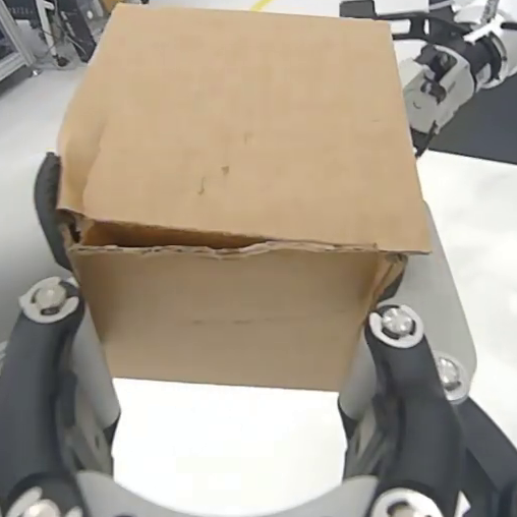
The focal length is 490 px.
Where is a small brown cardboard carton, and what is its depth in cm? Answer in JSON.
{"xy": [243, 206], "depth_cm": 9.8}
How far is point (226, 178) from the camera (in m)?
0.102
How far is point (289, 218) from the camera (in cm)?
9.6
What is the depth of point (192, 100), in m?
0.116
